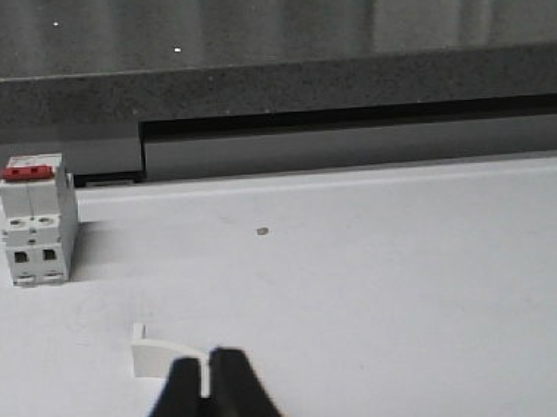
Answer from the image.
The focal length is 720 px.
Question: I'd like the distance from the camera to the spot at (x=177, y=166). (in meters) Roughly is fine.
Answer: Roughly 0.57 meters from the viewpoint.

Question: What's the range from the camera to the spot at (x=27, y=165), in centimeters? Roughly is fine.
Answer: The camera is 45 centimeters from the spot at (x=27, y=165).

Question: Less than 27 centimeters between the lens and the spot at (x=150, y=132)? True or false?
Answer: false

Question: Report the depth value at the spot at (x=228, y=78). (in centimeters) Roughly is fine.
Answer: Roughly 53 centimeters.

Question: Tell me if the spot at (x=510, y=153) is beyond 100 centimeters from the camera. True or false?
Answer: false

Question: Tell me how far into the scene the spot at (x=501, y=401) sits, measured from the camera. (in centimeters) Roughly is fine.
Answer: About 37 centimeters from the camera.

